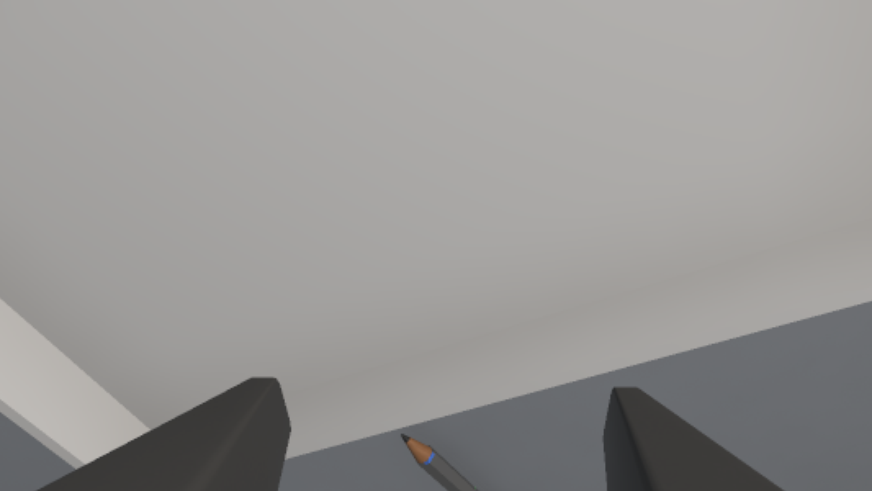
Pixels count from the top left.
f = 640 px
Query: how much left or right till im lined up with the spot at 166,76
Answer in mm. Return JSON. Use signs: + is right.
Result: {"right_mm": -83}
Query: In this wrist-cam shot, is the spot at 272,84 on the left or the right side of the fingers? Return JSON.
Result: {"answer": "left"}
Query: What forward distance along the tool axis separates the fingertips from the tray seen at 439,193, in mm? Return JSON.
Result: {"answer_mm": 85}
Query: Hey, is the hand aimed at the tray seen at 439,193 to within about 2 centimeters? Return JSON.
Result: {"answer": true}
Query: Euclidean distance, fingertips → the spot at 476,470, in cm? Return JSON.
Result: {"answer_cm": 16.9}
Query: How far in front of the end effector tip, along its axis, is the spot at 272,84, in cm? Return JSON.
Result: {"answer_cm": 8.4}
